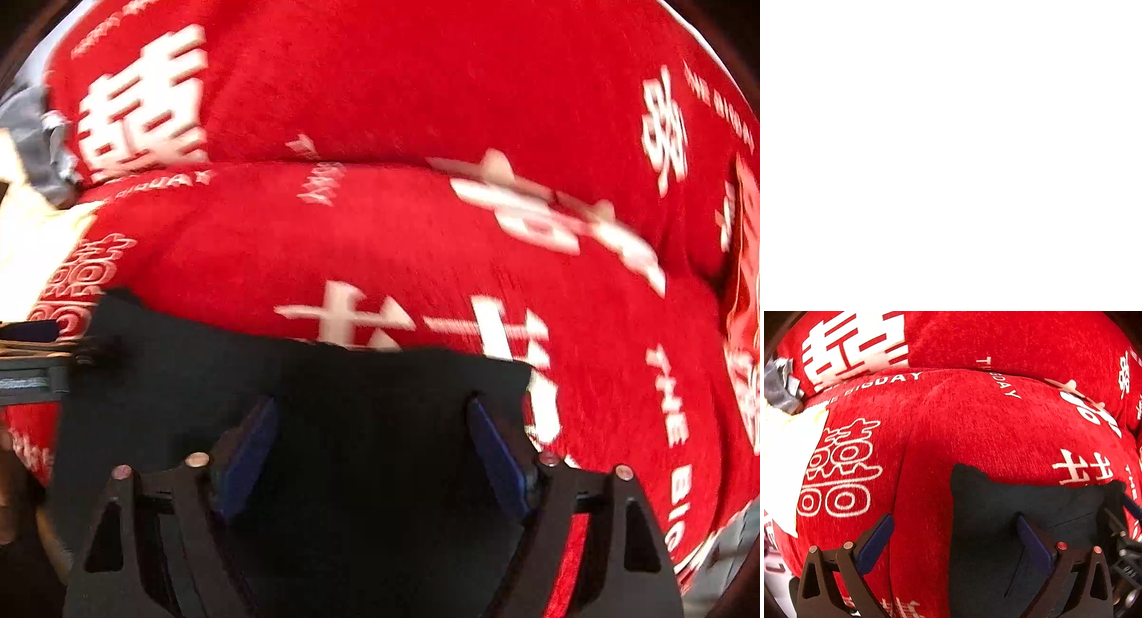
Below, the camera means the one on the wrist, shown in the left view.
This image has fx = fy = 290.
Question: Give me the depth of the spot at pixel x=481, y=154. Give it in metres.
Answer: 0.30 metres

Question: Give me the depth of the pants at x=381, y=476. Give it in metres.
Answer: 0.12 metres

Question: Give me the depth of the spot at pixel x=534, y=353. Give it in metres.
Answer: 0.18 metres

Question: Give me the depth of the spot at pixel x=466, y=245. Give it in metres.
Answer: 0.24 metres

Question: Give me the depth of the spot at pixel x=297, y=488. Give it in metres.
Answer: 0.11 metres

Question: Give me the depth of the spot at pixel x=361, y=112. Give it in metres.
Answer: 0.28 metres

